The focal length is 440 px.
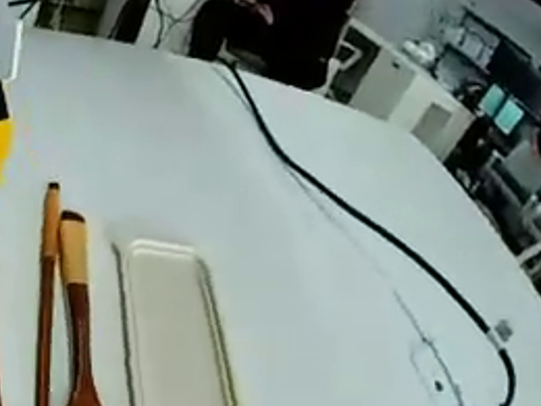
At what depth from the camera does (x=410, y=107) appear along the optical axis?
3.114 meters

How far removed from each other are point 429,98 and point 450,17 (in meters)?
2.228

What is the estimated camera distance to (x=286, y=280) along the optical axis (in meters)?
0.312

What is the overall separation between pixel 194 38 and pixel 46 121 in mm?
1767

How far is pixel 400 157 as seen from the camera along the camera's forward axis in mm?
759

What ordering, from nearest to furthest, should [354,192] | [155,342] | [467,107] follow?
1. [155,342]
2. [354,192]
3. [467,107]

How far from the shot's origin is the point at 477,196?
3608 millimetres

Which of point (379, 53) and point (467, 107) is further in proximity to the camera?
point (467, 107)

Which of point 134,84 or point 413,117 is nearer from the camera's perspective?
point 134,84

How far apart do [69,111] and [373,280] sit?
0.296 metres

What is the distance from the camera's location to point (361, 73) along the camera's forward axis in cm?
321.4

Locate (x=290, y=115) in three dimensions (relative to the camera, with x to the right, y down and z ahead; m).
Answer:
(0.031, -0.116, 0.587)

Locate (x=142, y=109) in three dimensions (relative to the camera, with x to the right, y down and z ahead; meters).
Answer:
(-0.114, -0.088, 0.389)

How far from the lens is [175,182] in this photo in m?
0.325

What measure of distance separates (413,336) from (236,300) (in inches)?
7.18

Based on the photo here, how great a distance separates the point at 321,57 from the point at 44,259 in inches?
76.71

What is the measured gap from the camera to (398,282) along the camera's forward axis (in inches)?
16.19

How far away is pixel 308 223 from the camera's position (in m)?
0.391

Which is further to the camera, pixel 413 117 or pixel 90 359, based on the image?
pixel 413 117

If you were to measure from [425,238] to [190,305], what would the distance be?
39.0 centimetres

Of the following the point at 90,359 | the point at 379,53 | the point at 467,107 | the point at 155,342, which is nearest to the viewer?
the point at 90,359

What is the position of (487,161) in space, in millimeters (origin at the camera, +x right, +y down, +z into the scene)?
(1979, -408, 3571)

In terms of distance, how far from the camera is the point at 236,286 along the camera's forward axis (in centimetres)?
27.6
